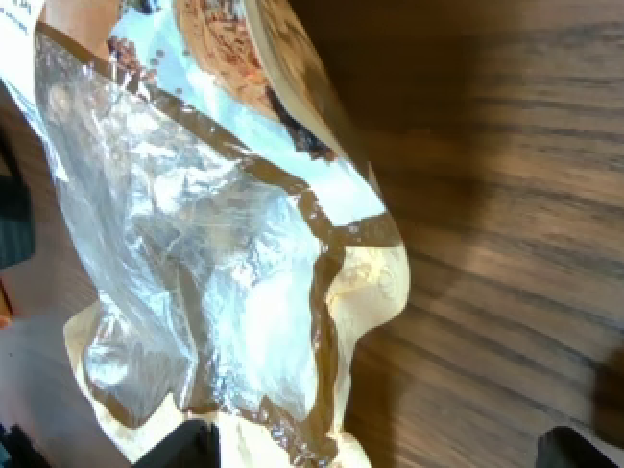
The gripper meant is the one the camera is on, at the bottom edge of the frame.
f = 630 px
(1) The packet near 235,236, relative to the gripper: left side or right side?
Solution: Left.
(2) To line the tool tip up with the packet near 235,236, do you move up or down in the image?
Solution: Up.
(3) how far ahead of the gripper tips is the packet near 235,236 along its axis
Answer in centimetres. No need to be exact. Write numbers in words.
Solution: Three centimetres.
